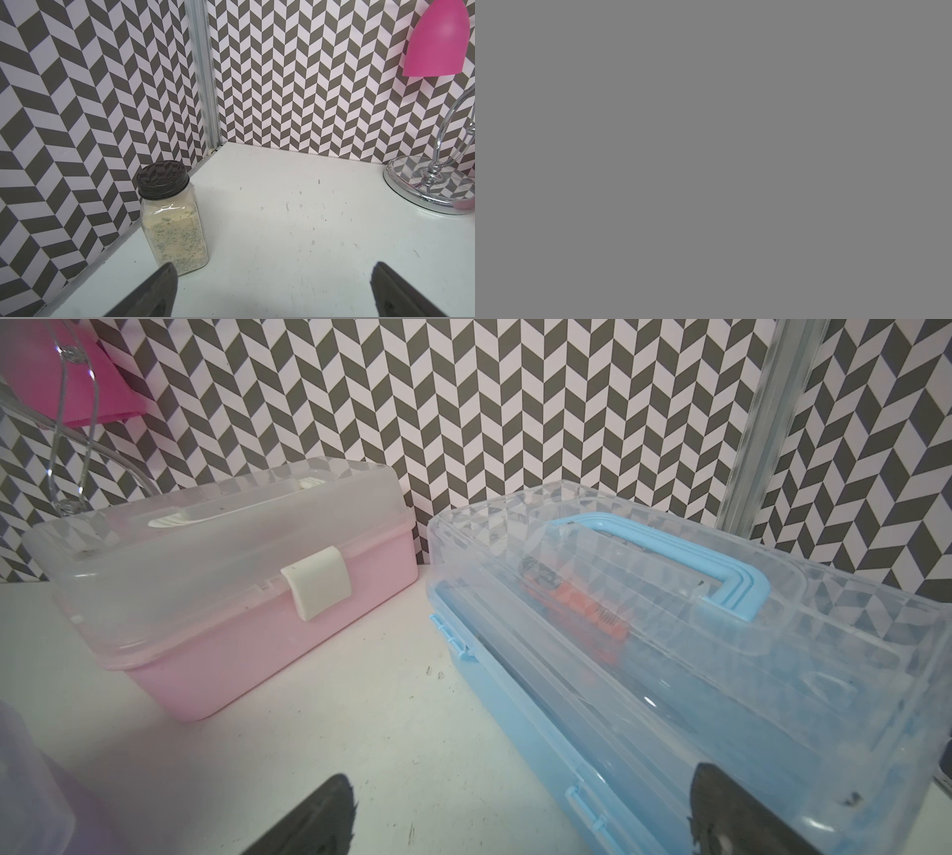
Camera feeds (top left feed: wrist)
- Along the gripper's pointing direction, how far is the fingertip plane from the jar at (173, 217) in inches?
- 3.1 inches
- Is the jar at (173, 217) leftwards compared to the claw? Return a boolean.
- True
